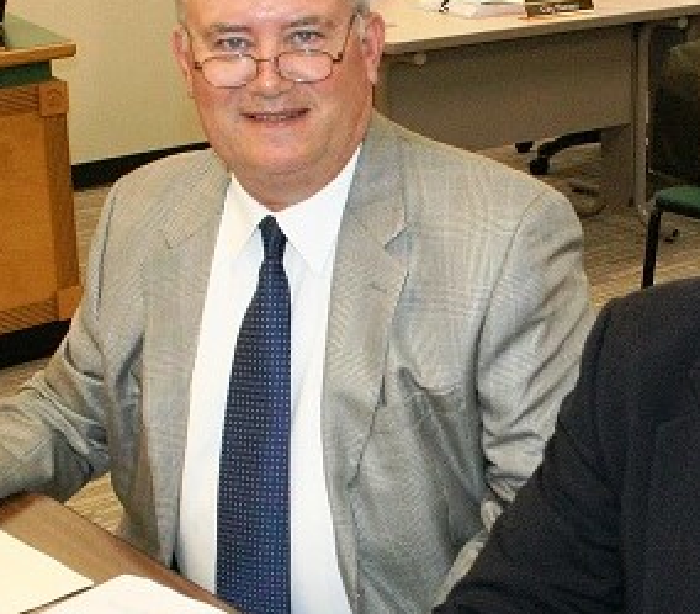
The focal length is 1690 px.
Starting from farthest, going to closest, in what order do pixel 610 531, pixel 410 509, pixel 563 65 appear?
pixel 563 65, pixel 410 509, pixel 610 531

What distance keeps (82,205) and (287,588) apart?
4.37 meters

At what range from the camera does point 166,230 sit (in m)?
2.05

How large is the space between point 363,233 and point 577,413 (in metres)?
0.52

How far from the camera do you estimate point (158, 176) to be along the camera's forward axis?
213 cm

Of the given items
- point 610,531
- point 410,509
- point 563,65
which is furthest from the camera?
point 563,65

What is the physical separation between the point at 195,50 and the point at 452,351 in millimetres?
454

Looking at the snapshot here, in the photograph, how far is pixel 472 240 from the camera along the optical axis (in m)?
1.91

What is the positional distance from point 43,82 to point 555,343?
9.43ft

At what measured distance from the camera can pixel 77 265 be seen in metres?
4.72

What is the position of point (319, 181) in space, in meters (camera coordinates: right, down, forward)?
(-0.03, -0.14, 1.96)

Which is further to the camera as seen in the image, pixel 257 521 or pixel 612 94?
pixel 612 94

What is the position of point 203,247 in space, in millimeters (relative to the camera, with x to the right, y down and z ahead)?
(-171, -69, 2017)

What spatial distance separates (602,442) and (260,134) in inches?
25.4

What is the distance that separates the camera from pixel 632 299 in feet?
4.97

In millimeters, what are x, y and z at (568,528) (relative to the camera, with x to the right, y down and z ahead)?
(192, 196, 1474)

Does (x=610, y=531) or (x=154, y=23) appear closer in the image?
(x=610, y=531)

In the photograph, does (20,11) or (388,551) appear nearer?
(388,551)

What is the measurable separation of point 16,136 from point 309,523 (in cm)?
277

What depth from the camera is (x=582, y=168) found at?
21.4 ft

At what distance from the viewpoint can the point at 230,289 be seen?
6.54ft

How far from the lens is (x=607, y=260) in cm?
542

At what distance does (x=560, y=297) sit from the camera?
6.33 feet
